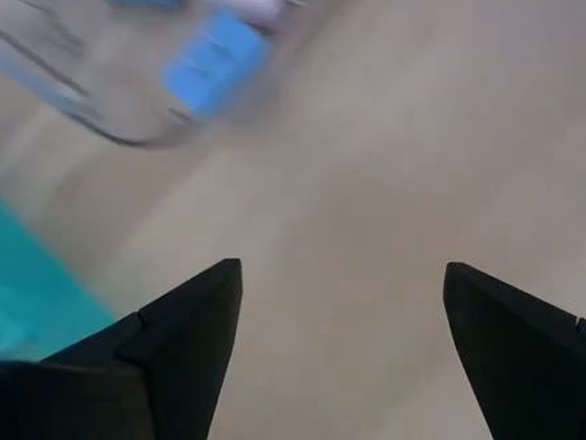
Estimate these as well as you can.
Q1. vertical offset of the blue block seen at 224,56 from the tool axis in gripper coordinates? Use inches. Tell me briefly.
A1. Move the gripper 2.0 inches up.

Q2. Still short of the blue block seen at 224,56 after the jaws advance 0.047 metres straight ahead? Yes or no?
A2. Yes

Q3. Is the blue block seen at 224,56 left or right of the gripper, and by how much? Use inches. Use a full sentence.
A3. The left-right offset of the blue block seen at 224,56 with respect to the end effector is 1.8 inches to the left.

